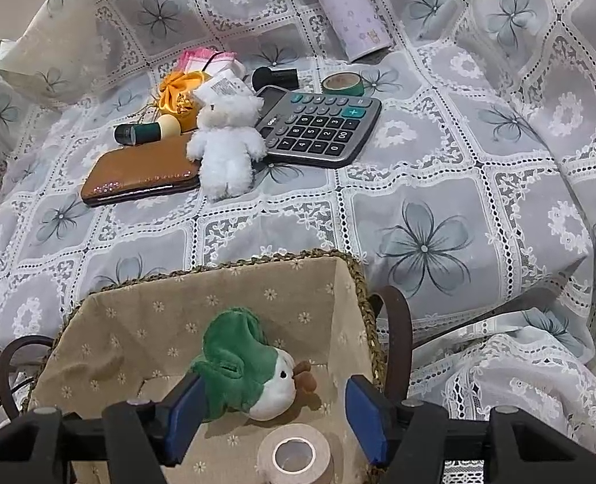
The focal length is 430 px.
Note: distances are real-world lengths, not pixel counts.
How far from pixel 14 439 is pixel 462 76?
511 millimetres

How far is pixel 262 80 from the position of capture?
50.2cm

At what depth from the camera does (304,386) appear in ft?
1.03

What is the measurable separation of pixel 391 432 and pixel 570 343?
29.3 centimetres

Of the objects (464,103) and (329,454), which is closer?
(329,454)

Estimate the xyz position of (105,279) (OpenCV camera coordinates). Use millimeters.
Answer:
(-169, 31, 352)

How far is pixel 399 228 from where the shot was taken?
316 millimetres

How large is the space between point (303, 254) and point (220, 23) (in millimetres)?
404

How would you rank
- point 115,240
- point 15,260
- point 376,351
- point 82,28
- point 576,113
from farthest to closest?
1. point 82,28
2. point 15,260
3. point 115,240
4. point 576,113
5. point 376,351

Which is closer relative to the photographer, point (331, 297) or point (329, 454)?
point (329, 454)

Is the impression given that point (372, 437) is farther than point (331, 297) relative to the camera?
No

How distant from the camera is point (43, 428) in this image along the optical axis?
0.07 metres

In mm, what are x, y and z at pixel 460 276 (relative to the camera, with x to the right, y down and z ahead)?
(117, 23, 295)

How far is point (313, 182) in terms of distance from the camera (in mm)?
373

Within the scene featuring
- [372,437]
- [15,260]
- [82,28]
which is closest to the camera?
[372,437]

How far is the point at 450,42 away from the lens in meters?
0.49

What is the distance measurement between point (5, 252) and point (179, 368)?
0.916ft

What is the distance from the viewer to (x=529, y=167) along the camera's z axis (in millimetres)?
319

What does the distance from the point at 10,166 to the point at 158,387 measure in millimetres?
484

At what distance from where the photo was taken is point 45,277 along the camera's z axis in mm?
378

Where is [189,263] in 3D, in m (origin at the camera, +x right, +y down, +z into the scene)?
(-0.088, 0.017, 0.343)

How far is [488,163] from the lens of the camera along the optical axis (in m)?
0.33

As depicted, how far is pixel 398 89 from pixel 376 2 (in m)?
0.17
